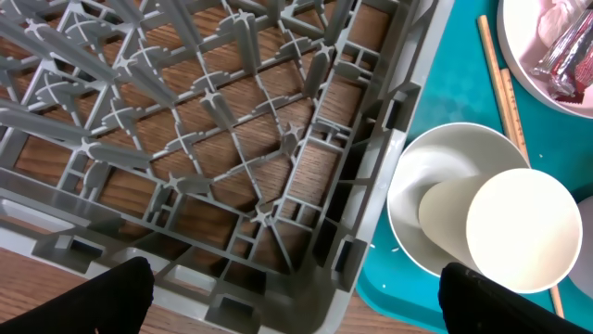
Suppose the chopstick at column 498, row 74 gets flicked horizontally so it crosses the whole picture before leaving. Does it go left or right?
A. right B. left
B
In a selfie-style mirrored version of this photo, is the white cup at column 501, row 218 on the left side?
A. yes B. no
A
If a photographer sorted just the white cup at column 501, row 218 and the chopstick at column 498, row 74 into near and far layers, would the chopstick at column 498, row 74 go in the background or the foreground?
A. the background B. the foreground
A
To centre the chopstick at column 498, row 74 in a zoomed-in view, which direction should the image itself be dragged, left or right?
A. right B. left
B
